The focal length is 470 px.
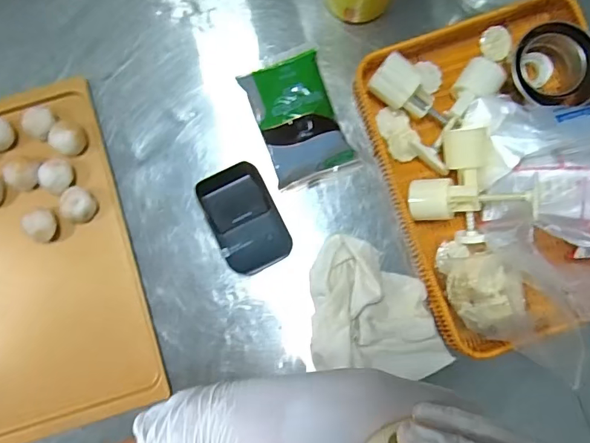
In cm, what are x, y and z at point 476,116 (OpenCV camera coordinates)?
(21.9, -12.7, 56.7)

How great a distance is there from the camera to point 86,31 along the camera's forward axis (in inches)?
25.80

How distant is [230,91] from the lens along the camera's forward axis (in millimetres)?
630

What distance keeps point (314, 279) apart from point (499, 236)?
22.4 cm

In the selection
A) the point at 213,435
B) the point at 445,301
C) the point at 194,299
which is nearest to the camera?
the point at 213,435

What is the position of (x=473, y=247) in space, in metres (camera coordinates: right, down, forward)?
(0.224, 0.032, 0.594)

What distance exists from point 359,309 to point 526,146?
274mm

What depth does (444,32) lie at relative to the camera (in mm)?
600

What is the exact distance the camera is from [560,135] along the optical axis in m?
0.531

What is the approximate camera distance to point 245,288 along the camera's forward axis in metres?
0.614

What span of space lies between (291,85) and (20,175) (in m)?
0.365

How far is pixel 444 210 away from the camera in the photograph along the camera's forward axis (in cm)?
55.8

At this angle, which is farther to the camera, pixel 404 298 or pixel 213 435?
pixel 404 298

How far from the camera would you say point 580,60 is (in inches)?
22.08

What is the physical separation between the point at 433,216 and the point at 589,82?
0.269 metres

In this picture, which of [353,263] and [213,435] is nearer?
[213,435]

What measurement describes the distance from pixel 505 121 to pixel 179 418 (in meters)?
0.485

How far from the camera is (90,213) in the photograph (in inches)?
24.16

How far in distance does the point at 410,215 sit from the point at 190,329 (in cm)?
31.1

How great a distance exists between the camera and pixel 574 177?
20.78 inches

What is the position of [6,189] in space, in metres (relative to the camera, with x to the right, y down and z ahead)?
(-0.374, -0.042, 0.622)

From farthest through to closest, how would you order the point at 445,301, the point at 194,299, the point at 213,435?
1. the point at 194,299
2. the point at 445,301
3. the point at 213,435

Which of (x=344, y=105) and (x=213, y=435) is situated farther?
(x=344, y=105)
